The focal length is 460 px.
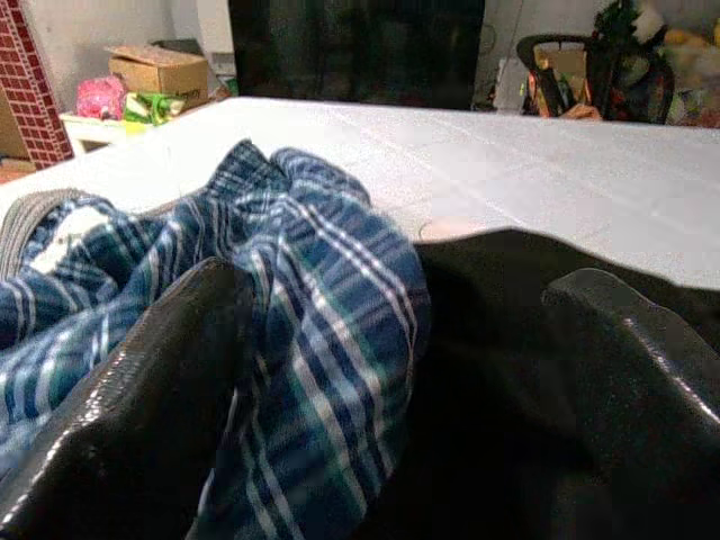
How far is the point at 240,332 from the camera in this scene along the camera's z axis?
0.09 metres

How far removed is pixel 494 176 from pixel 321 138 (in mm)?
206

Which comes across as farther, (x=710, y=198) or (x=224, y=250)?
(x=710, y=198)

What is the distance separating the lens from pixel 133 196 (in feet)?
1.25

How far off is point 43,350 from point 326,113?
58.7 centimetres

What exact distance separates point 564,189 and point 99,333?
0.40m

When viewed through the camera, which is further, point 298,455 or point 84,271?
point 84,271

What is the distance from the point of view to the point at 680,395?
0.206 feet

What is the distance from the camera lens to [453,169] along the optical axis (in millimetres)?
452

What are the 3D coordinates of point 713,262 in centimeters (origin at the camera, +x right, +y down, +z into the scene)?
(23.7, -0.1, 30.4)

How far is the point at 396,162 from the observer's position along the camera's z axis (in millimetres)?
466

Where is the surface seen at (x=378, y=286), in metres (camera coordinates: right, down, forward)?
(0.005, 0.005, 0.105)

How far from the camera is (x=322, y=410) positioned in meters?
0.09

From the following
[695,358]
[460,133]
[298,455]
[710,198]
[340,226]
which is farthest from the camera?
[460,133]

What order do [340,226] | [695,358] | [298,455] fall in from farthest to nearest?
1. [340,226]
2. [298,455]
3. [695,358]

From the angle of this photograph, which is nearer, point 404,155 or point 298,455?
point 298,455

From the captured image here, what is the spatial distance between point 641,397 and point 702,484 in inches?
0.49

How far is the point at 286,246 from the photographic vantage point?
0.413 feet

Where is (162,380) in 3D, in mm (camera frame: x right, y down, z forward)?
(-27, 16, 63)

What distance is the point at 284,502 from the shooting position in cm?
8.5

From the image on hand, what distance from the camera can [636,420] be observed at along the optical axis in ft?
0.23

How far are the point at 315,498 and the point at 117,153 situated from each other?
48.5 centimetres

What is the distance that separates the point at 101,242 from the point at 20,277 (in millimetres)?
22
